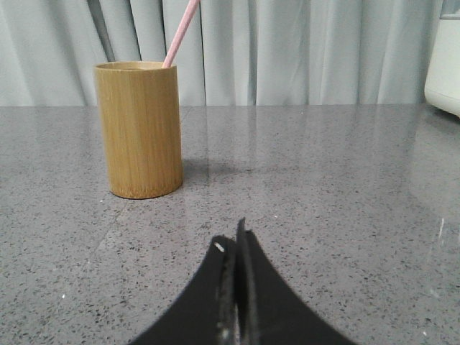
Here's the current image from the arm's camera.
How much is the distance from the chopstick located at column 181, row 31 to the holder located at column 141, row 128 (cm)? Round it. Around 10 cm
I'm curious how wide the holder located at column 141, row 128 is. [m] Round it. Around 0.08 m
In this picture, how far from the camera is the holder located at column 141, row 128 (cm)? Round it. Around 34 cm
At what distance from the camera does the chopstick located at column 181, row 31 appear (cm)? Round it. Around 33 cm
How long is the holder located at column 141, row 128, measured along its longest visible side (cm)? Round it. Around 15 cm
